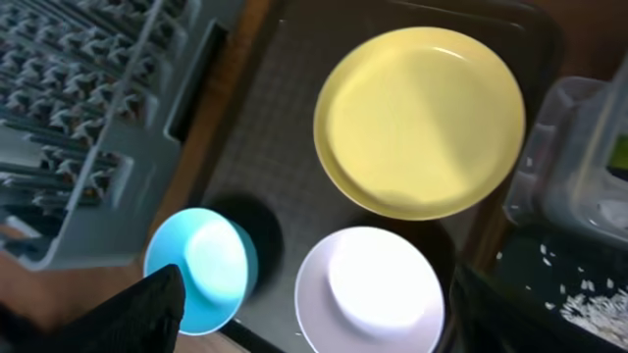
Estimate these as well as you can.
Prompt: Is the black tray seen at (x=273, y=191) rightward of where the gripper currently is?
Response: no

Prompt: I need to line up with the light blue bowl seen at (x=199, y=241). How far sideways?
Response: 12.7 cm to the left

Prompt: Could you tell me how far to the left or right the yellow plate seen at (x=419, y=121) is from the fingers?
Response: 10.4 cm to the right

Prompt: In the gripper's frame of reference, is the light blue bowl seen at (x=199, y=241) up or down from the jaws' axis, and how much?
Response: 14.6 cm down

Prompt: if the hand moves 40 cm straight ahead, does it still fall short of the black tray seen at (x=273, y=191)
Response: no

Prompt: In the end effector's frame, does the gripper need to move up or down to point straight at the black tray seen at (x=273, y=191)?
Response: down

